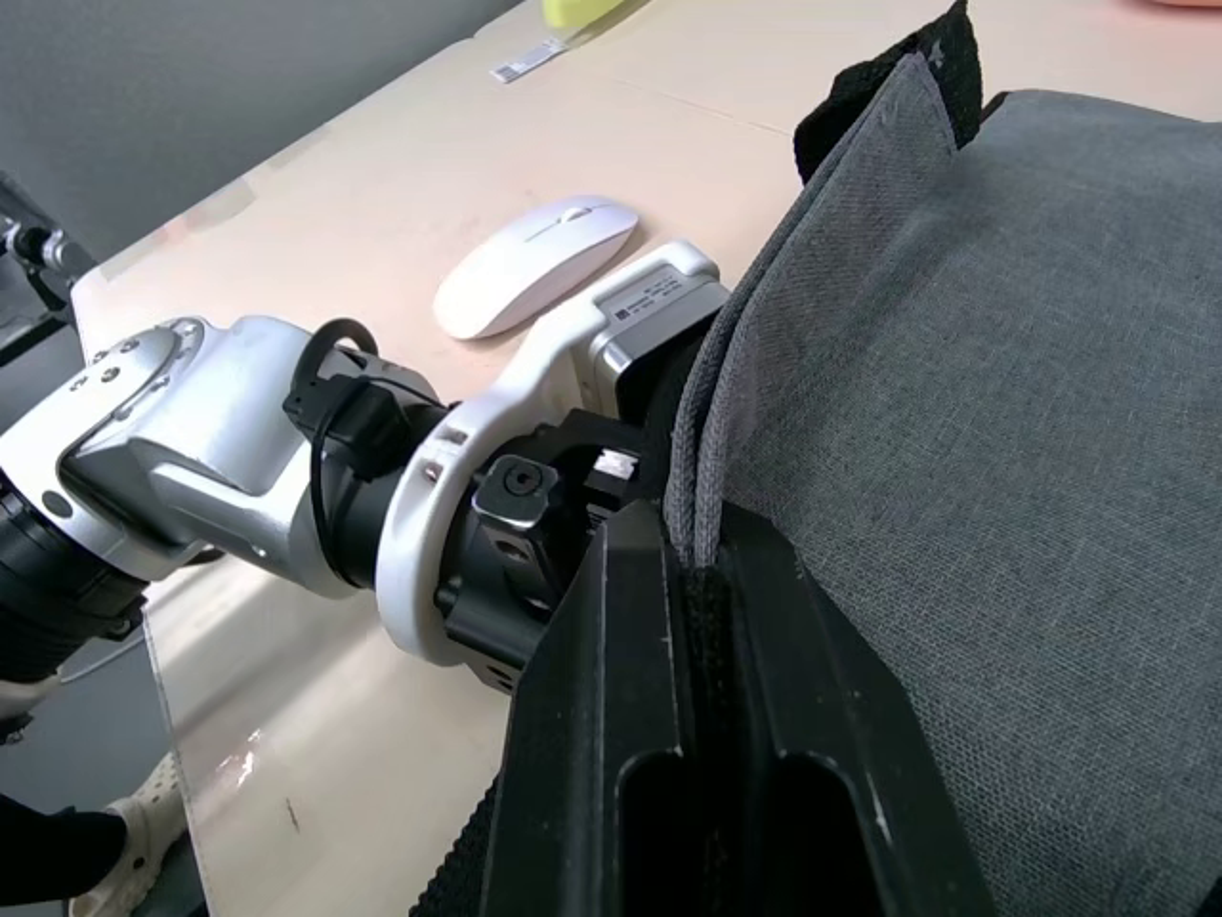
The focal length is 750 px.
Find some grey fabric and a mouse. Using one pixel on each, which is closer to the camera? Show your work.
Grey fabric: at (957, 383), depth ≈ 11.7 cm
Mouse: at (558, 243), depth ≈ 36.3 cm
Comparison: 11.7 < 36.3
Answer: grey fabric
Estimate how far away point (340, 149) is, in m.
0.574
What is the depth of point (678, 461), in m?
0.088
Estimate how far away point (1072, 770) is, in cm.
8.6
